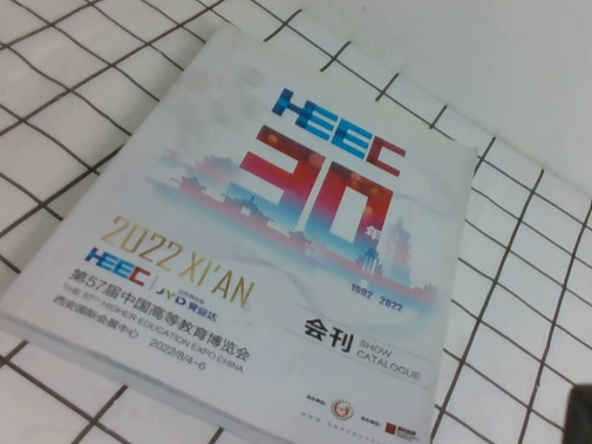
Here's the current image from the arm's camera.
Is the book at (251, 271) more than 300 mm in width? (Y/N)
N
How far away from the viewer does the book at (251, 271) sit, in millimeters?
391 mm.
